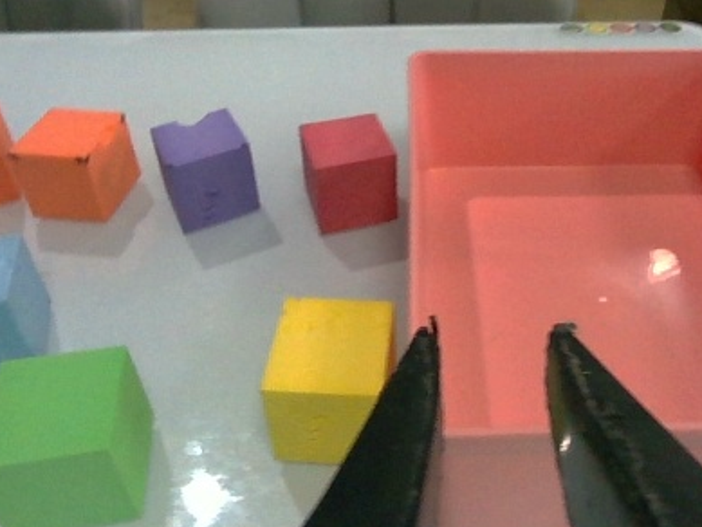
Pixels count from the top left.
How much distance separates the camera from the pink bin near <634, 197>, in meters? I'd estimate 0.553 meters.
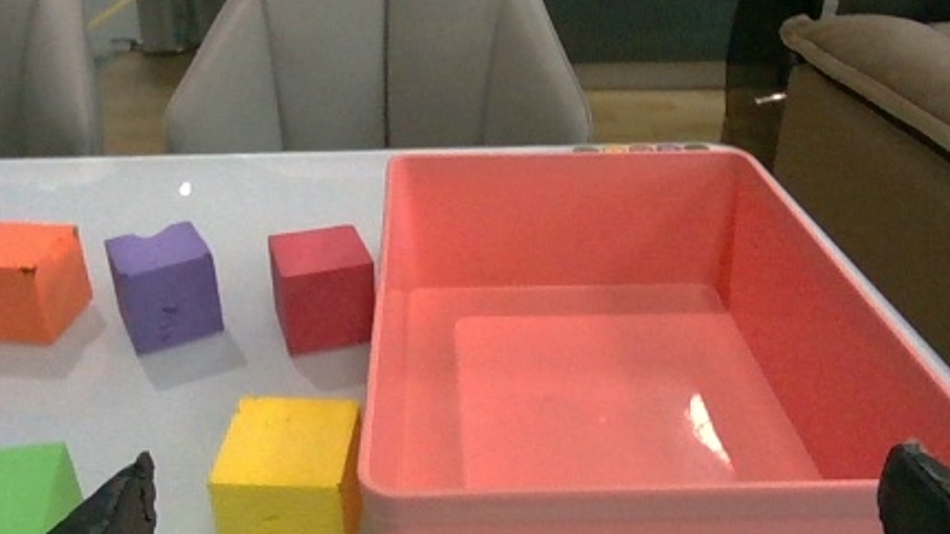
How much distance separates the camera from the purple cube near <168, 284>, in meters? I'd estimate 0.559 meters.
